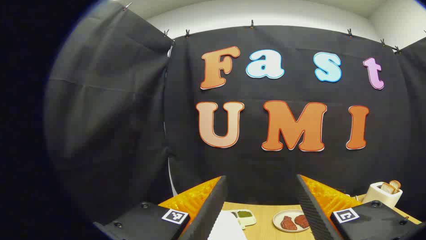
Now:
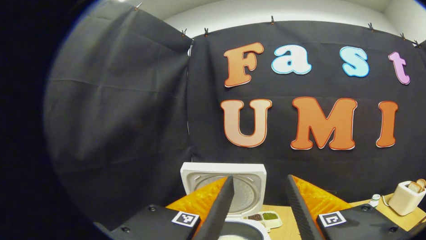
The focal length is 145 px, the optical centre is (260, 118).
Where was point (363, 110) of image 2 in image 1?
[333, 114]
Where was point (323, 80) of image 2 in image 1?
[295, 84]
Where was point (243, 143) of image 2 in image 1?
[217, 143]
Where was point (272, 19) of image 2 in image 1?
[251, 23]
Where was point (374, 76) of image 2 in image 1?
[346, 81]
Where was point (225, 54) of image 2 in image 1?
[203, 56]
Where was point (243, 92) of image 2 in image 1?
[217, 95]
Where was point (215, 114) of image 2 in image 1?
[190, 115]
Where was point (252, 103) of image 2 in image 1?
[225, 106]
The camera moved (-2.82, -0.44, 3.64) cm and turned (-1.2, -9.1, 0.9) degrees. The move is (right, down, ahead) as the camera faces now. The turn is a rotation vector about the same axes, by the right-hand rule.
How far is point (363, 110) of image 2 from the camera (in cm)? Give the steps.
Same point in image 1: (333, 114)
Lens distortion: too large to triangulate
Depth ≈ 66.3 cm
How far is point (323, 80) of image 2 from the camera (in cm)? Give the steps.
Same point in image 1: (295, 84)
Lens distortion: too large to triangulate
Depth ≈ 74.1 cm
